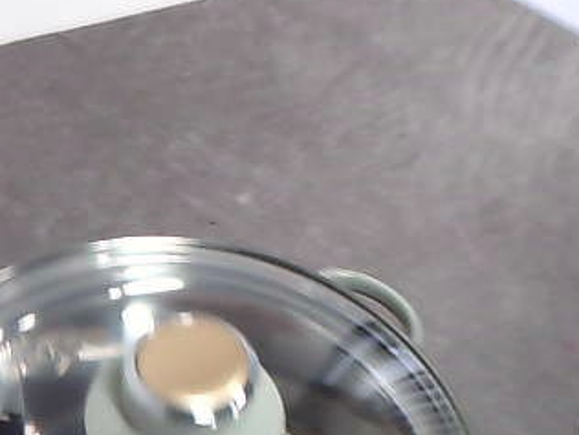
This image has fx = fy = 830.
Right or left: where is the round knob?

left

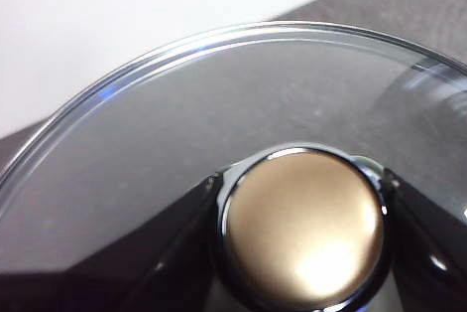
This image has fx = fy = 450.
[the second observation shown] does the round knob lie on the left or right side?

right

